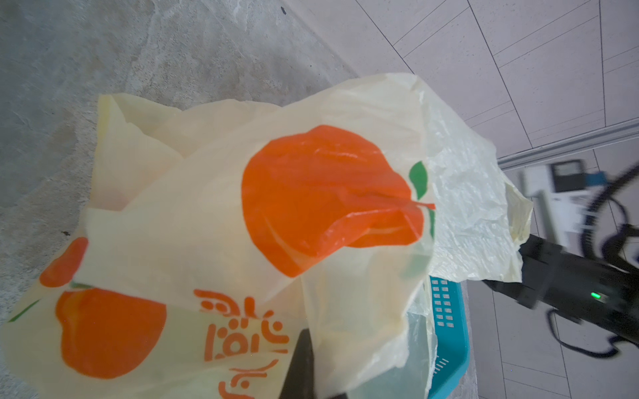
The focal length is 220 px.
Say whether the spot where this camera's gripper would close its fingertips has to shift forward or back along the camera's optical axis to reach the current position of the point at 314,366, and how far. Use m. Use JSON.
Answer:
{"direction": "back", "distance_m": 0.023}

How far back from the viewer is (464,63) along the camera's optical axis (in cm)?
47.0

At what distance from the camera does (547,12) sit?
0.380m

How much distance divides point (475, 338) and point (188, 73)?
965 millimetres

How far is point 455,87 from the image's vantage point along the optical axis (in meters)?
0.524

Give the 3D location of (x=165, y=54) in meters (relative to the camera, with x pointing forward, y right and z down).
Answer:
(0.235, -0.155, -0.152)

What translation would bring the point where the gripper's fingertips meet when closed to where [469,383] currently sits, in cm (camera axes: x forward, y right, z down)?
(50.7, 43.0, 39.4)

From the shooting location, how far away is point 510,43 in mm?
428

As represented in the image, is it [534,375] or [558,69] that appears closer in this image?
[558,69]

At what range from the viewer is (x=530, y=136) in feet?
2.107

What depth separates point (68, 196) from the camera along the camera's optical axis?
172 mm

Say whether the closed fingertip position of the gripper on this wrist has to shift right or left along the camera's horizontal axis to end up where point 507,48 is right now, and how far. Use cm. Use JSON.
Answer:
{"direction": "right", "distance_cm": 38.5}

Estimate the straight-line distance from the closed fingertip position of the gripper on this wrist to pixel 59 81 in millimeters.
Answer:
266

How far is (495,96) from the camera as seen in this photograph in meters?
0.534

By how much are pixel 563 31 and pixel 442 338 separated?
554mm

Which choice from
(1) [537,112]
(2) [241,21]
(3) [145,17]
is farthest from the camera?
(1) [537,112]

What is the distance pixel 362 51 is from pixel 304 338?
525 mm

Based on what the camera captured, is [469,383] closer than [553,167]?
No

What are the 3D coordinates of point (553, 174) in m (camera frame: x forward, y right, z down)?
(0.255, 0.278, -0.037)

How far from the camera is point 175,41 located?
244 millimetres

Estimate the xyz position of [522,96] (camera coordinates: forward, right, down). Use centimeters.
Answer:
(52.7, 50.1, -24.8)

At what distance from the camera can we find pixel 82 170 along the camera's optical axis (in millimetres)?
179

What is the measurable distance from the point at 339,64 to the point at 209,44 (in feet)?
0.861

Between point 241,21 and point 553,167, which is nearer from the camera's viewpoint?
point 553,167

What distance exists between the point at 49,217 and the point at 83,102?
0.305 ft

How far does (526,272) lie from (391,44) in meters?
0.429

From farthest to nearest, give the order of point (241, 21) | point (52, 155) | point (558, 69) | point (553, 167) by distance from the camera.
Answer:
point (558, 69) → point (241, 21) → point (553, 167) → point (52, 155)
